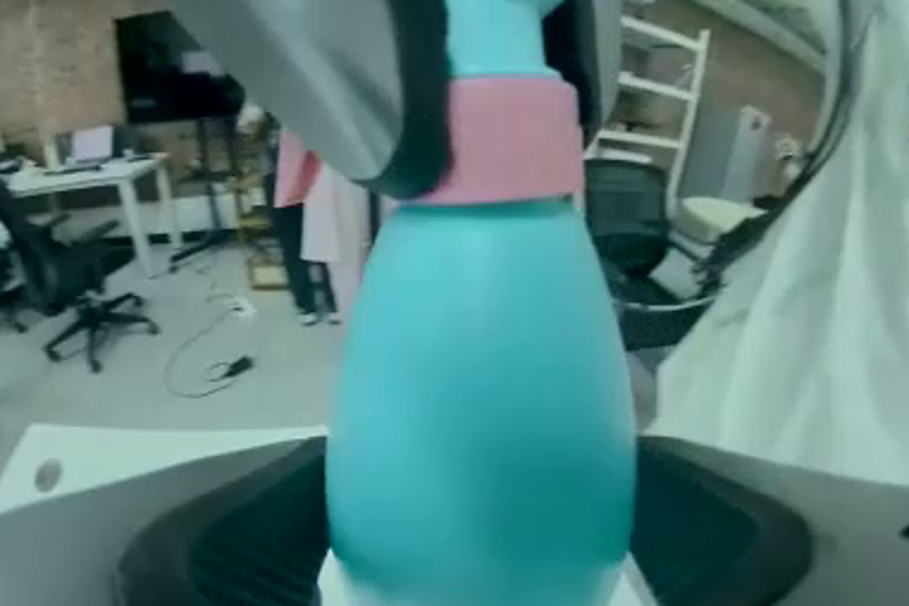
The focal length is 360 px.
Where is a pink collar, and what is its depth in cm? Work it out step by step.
Position in the image: (490, 144)
Edges: (501, 77), (501, 201)
Apparent size = 201 − 77 = 124 px
Physical size ≈ 1.7 cm
Distance = focal length × physical size ÷ apparent size = 360 × 1.7 ÷ 124 = 4.9 cm
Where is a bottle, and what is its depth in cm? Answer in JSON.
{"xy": [483, 468], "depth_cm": 4.8}
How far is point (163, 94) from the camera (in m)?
1.816
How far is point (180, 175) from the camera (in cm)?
229.0
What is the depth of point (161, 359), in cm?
144.7
